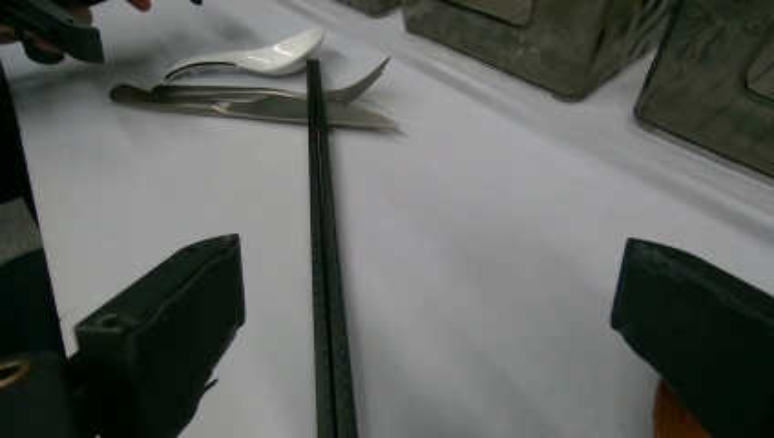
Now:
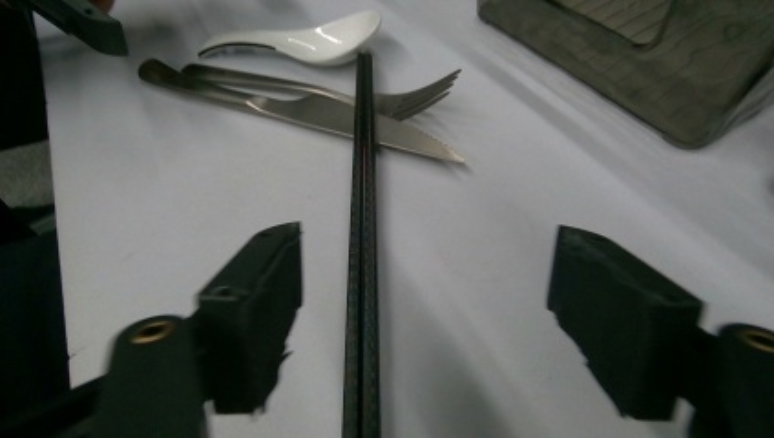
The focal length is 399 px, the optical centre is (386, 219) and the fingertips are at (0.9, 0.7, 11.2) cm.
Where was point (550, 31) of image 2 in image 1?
[458, 29]
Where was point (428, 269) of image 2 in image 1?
[377, 207]
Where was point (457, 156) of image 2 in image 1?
[392, 123]
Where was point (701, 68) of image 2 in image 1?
[564, 36]
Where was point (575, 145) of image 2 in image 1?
[488, 108]
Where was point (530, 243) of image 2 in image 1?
[457, 178]
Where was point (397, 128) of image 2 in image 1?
[343, 110]
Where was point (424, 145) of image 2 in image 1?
[366, 119]
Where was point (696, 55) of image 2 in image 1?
[558, 27]
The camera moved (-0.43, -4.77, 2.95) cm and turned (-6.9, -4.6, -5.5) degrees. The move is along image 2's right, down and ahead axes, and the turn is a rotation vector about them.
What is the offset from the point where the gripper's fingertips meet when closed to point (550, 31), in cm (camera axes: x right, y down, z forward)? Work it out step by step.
Match in image 1: (458, 29)
Lens distortion: small
Corrected for the turn = (458, 29) rotated by (6.9, 4.6, 5.5) degrees = (520, -28)
Shift in y = -28 - 31 = -59 px
Pixels from centre = -28 - 219 = -247 px
Depth = (focal length · move down - pixels from centre · move ahead) / shift = (399 · (-4.77) - (-247) · 2.95) / (-59) = (-1903.23 - (-728.65)) / (-59) = -1174.58 / (-59) = 19.9 cm
Right of the camera = (x - centre x) · depth / focal length = (550 - 386) · 19.9 / 399 = 8.2 cm
Down from the camera = (y - centre y) · depth / focal length = (31 - 219) · 19.9 / 399 = -9.4 cm
From the fingertips = (right, down, depth) - fingertips = (8.2, -9.4, 19.9) - (0.9, 0.7, 11.2) = (7.3, -10.1, 8.7) cm
If I closed now, would that point be between the fingertips? no
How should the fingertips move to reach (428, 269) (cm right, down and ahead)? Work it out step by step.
Match in image 1: (377, 207)
Lens distortion: small
Corrected for the turn = (377, 207) rotated by (6.9, 4.6, 5.5) degrees = (413, 159)
Shift in y = 159 - 269 = -110 px
Pixels from centre = 159 - 219 = -60 px
Depth = (focal length · move down - pixels from centre · move ahead) / shift = (399 · (-4.77) - (-60) · 2.95) / (-110) = (-1903.23 - (-177)) / (-110) = -1726.23 / (-110) = 15.7 cm
Right of the camera = (x - centre x) · depth / focal length = (428 - 386) · 15.7 / 399 = 1.7 cm
Down from the camera = (y - centre y) · depth / focal length = (269 - 219) · 15.7 / 399 = 2.0 cm
From the fingertips = (right, down, depth) - fingertips = (1.7, 2.0, 15.7) - (0.9, 0.7, 11.2) = (0.8, 1.3, 4.5) cm
If I closed now, would that point be between the fingertips? no
